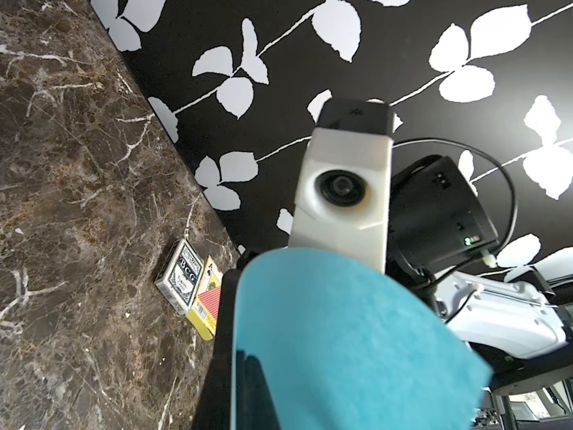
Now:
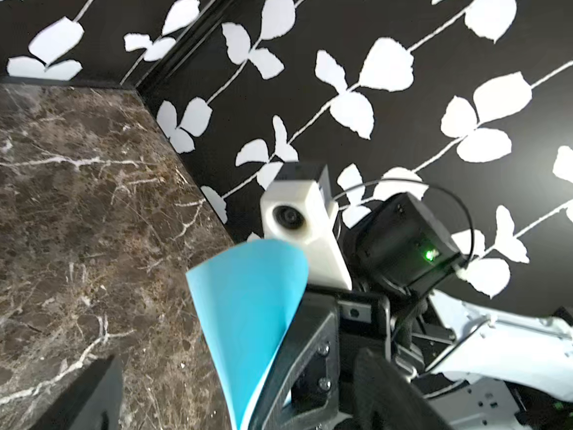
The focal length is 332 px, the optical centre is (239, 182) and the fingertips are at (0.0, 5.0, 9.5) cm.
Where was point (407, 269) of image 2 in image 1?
[435, 250]
